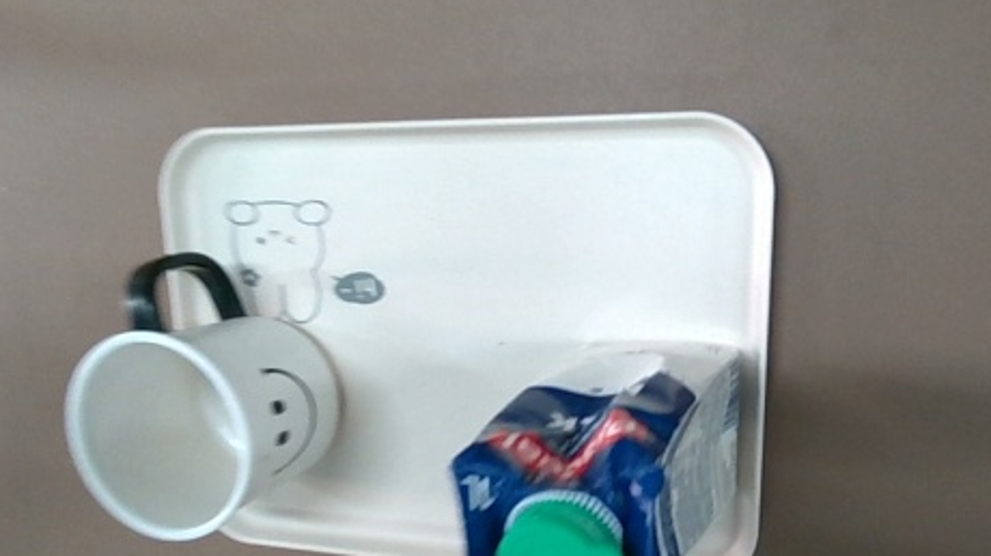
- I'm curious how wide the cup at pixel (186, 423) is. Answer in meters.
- Approximately 0.097 m
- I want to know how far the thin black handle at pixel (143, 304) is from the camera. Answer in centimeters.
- Approximately 36.8 cm
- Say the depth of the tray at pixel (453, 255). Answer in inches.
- Approximately 15.8 in
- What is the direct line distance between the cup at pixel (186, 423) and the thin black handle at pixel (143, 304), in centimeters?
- Approximately 7.8 cm
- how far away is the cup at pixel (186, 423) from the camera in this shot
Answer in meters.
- Approximately 0.424 m
